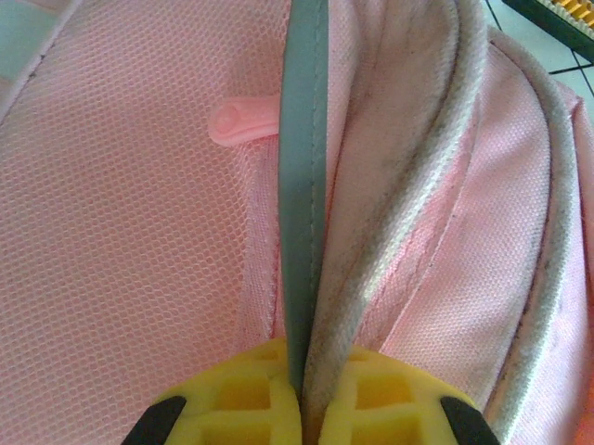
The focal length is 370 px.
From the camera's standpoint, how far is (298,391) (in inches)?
2.66

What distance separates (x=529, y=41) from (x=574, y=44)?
63 mm

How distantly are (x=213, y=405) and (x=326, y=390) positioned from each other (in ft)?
0.07

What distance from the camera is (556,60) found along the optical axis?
410mm

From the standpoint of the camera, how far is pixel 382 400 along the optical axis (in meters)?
0.07

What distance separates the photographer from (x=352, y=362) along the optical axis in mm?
76

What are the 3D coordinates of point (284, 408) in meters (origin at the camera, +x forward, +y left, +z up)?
(0.061, 0.002, -0.031)

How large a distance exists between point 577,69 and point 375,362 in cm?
50.6

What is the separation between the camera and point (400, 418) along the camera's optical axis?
5.9 centimetres

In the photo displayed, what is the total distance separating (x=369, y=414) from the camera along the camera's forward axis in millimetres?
59

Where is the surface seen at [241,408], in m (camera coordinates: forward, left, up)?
(0.070, 0.010, -0.035)

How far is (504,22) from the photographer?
1.298ft

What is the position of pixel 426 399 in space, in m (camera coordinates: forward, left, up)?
(0.063, -0.023, -0.030)

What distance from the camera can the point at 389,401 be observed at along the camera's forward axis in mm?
68

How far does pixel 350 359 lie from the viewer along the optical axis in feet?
0.25

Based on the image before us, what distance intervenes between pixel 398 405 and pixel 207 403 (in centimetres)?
3.3
